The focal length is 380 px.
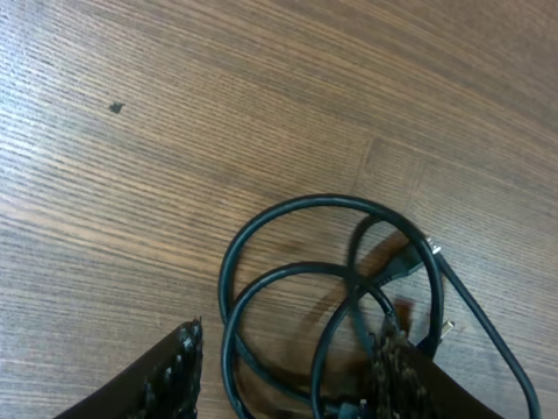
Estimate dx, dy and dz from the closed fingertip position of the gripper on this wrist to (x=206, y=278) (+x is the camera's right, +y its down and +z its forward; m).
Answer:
(-0.039, 0.001, 0.094)

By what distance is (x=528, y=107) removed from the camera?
0.23 m

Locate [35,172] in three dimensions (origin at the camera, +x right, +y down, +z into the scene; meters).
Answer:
(-0.105, -0.016, 0.166)

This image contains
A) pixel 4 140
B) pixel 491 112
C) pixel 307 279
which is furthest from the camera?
pixel 491 112

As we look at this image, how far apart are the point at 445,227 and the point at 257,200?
11.7 cm

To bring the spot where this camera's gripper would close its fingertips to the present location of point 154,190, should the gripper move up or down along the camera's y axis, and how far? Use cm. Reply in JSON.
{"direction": "up", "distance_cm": 4.3}

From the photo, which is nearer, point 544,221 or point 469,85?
point 469,85

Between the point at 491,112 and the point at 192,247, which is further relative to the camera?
the point at 491,112

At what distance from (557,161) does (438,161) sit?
3.76 inches

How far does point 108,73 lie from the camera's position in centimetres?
17.1

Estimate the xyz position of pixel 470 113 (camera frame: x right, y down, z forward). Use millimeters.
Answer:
(115, -58, 222)

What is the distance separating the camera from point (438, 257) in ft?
0.73

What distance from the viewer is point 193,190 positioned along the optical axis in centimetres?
18.4

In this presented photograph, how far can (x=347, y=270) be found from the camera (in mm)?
204

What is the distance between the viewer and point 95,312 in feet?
0.58

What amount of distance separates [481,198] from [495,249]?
3.6cm

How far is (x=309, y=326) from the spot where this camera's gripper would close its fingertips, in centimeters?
11.6

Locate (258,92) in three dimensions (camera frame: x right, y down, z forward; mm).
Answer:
(-10, -58, 189)

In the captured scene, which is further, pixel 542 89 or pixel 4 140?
pixel 542 89

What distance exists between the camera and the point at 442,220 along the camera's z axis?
0.22 metres

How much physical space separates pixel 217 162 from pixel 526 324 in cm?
23.1

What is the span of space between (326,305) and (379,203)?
0.212 feet

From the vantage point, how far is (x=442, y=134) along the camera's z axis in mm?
219

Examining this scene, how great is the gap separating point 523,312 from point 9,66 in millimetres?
319

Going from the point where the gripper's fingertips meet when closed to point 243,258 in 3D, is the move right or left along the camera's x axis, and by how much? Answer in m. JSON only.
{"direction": "left", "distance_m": 0.021}

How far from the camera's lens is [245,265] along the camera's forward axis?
7.64 inches

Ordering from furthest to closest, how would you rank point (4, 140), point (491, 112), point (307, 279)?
point (491, 112), point (307, 279), point (4, 140)
